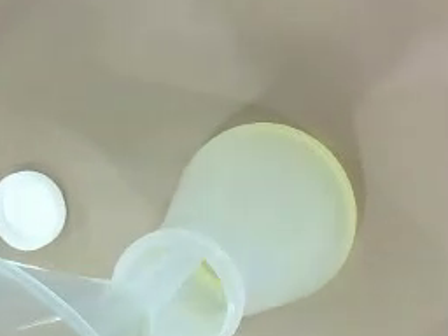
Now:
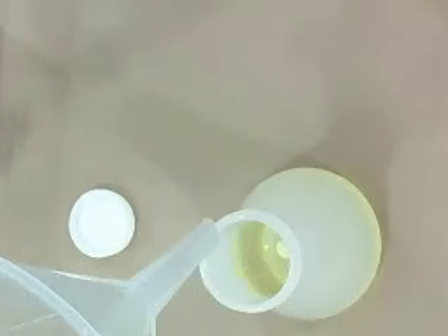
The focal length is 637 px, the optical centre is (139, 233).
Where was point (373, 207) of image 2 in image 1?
[343, 160]
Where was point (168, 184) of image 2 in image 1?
[96, 156]
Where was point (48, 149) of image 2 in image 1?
out of view
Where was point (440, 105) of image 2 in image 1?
[414, 28]
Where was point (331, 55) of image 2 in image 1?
out of view
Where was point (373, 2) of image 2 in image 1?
out of view
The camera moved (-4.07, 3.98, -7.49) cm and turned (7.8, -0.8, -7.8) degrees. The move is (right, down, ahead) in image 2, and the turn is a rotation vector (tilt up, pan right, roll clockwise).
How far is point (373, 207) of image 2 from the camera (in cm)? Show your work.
In image 1: (343, 160)
Lens distortion: too large to triangulate
Estimated depth ≈ 41.9 cm
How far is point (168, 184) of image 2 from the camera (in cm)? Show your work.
In image 1: (96, 156)
Lens distortion: small
Corrected for the turn = (96, 156) rotated by (-7.8, 0.8, 7.8) degrees = (110, 238)
Shift in x = 110 − 168 = -58 px
Pixels from centre = 110 − 139 = -29 px
Depth = (focal length × move right − pixels from centre × move ahead) / shift = (637 × (-4.07) − (-29) × (-7.49)) / (-58) = (-2592.59 − 217.21) / (-58) = -2809.8 / (-58) = 48.4 cm
